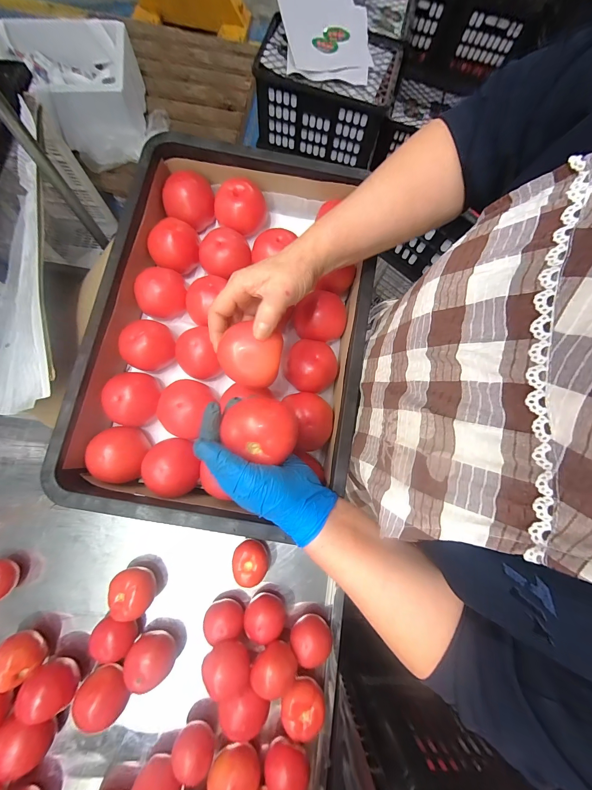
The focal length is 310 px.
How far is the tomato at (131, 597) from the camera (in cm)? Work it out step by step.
Edge pixels: (131, 566), (131, 621)
Physical span ≈ 9.1 cm
Span in pixels = 621 − 566 = 55 px
Distance = focal length × physical span / span in pixels = 310 × 9.1 / 55 = 51.3 cm
